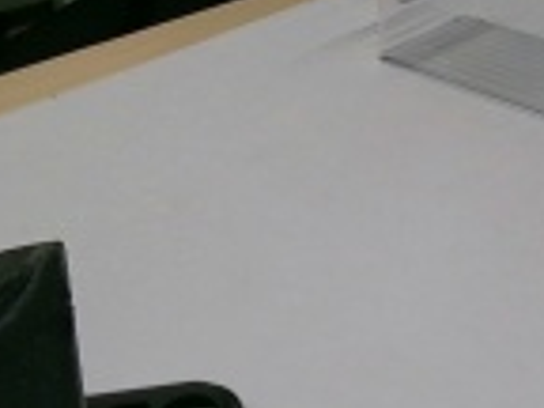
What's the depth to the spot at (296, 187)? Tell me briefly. 15.2 inches, roughly.
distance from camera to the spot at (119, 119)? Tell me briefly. Maybe 17.9 inches.
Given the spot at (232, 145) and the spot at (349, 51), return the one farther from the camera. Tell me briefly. Looks like the spot at (349, 51).
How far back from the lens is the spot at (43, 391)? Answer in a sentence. The spot at (43, 391) sits about 3.4 inches away.
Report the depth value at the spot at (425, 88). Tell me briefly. 18.5 inches or so.
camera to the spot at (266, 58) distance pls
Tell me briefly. Somewhere near 20.3 inches.
